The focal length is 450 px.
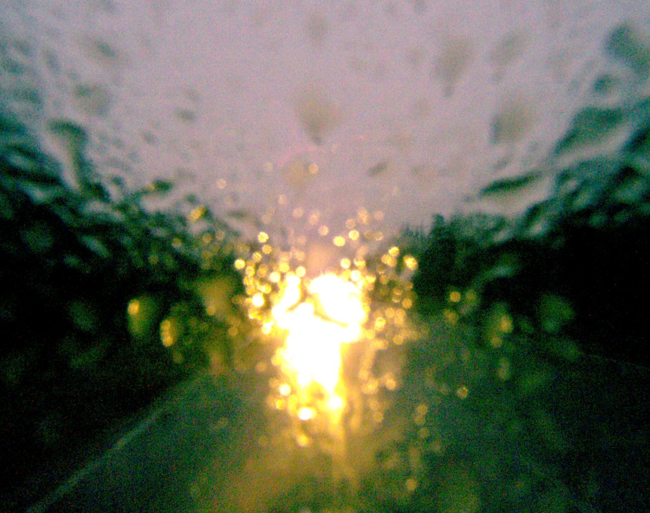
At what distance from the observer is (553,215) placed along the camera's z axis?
74.3ft

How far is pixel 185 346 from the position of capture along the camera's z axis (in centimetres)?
1424

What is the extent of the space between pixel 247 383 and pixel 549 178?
17782 millimetres

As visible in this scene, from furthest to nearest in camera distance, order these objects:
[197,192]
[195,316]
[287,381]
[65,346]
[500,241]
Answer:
[197,192] → [500,241] → [195,316] → [65,346] → [287,381]

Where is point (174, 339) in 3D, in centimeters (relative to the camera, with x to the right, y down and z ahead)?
(-564, 314, 1633)

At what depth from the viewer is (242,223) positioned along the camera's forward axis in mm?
60277

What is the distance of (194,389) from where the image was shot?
7.64 meters

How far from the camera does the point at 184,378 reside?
845 cm

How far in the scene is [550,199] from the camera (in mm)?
18958

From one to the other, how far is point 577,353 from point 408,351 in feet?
12.5

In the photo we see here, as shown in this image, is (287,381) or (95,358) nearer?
(287,381)

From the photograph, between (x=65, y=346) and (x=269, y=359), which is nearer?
(x=269, y=359)

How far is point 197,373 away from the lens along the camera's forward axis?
9.20m

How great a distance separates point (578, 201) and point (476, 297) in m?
10.2

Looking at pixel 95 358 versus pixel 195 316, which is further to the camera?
pixel 195 316

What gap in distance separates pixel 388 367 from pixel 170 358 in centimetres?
561

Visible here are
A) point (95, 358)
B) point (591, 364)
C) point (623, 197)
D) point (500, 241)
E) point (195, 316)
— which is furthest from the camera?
point (500, 241)

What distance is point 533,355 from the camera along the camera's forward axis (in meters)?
10.4

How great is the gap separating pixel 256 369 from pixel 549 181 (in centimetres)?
1632

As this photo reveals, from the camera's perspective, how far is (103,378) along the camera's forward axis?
9.74 m

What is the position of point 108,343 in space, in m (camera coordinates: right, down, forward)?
(-7.28, 2.95, 14.59)

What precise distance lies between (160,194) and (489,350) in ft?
204

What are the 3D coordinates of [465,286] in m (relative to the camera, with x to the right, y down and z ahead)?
(9.44, 2.12, 30.57)
